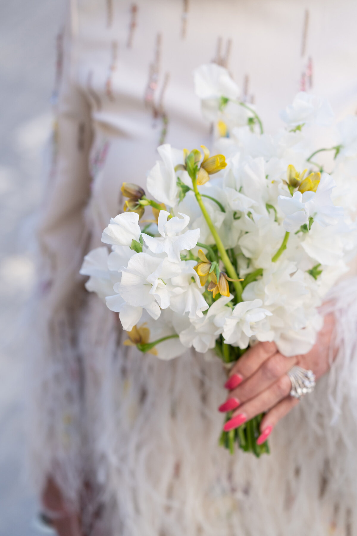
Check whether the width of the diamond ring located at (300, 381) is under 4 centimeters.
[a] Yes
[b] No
[a] Yes
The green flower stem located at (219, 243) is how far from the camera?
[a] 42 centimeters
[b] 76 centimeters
[a] 42 centimeters
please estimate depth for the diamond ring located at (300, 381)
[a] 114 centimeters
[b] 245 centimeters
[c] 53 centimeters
[c] 53 centimeters
